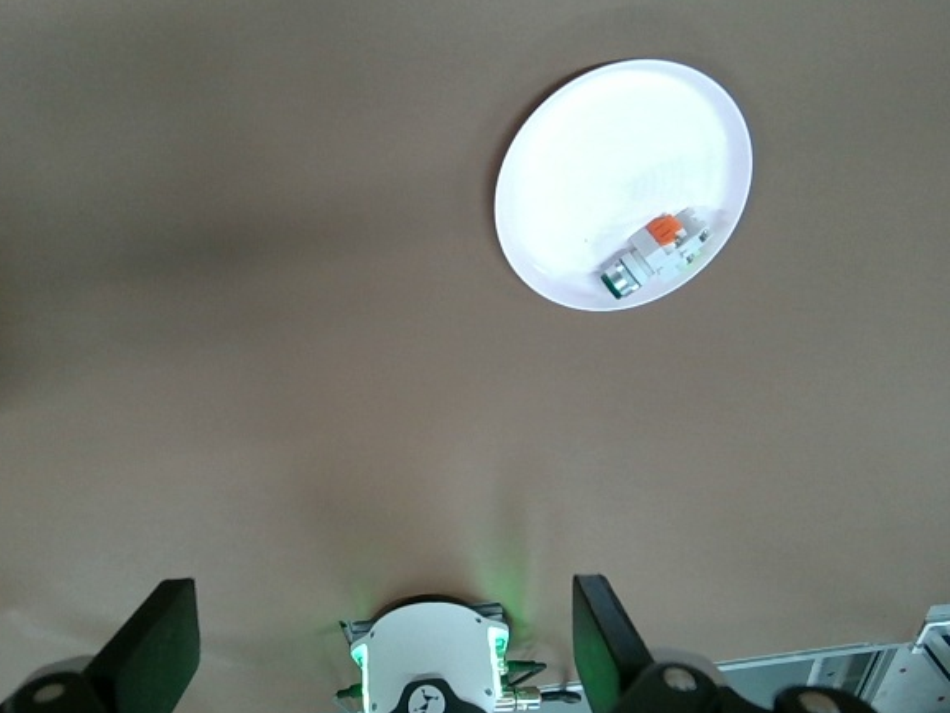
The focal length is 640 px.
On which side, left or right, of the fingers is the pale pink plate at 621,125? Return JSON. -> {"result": "right"}
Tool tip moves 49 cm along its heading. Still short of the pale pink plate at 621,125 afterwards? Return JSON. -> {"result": false}
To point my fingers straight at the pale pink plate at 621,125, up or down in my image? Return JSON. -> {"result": "up"}
